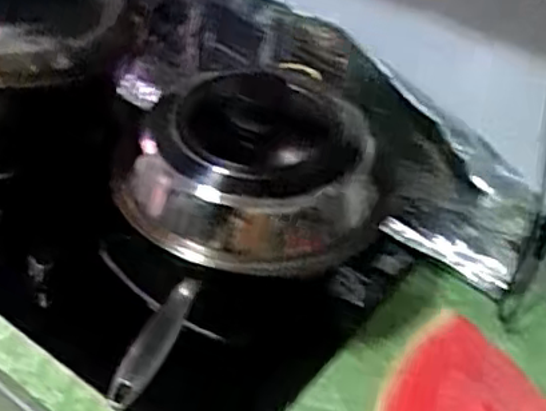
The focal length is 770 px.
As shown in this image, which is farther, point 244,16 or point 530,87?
point 244,16

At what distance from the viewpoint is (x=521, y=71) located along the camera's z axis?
925 millimetres

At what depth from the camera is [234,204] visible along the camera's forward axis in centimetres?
77.8

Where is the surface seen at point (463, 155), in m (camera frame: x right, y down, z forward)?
(0.218, -0.057, 0.912)

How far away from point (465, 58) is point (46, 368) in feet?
1.98

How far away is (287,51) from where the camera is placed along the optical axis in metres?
1.08

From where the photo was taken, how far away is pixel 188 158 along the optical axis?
805mm

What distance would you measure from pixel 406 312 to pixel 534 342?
0.528 ft

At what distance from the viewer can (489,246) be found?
1.05m

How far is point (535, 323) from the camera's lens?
101.6cm

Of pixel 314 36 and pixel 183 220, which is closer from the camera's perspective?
pixel 183 220

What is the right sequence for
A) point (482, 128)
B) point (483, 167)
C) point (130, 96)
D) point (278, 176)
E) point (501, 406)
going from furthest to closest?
1. point (130, 96)
2. point (482, 128)
3. point (483, 167)
4. point (278, 176)
5. point (501, 406)

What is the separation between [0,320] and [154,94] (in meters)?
0.50

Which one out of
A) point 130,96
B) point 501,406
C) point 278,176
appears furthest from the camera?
point 130,96

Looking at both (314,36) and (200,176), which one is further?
(314,36)

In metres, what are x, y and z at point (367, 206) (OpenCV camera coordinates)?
(0.107, 0.001, 0.888)

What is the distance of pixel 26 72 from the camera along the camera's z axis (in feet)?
3.20

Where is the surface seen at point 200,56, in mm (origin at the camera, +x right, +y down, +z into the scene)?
(-109, -223, 1151)

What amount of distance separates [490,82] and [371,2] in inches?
7.03

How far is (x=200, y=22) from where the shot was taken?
1158 mm

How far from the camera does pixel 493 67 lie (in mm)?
932

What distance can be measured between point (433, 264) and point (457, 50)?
28.6 centimetres

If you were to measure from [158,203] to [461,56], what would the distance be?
1.290 ft
